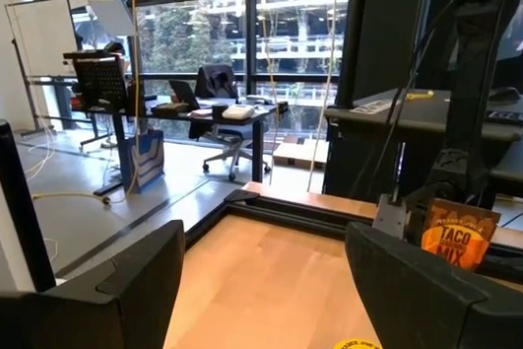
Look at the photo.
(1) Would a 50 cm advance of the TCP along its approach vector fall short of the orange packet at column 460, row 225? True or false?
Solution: False
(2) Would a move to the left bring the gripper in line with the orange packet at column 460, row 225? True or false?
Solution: False
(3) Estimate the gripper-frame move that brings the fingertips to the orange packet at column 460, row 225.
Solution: Right: 30.7 cm, then down: 15.0 cm, then forward: 29.1 cm
